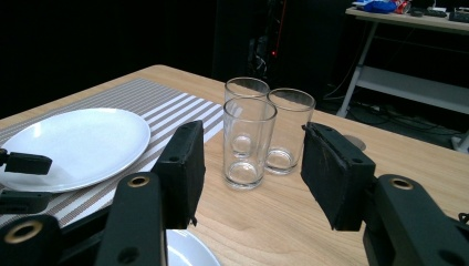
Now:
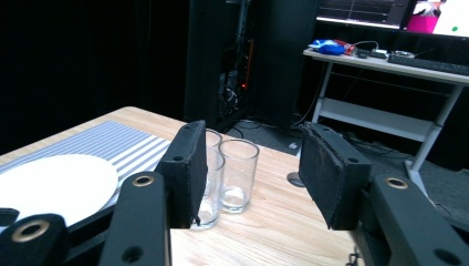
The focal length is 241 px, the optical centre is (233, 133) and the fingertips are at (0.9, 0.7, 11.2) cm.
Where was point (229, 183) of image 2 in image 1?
[274, 143]
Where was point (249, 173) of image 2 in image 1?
[296, 135]
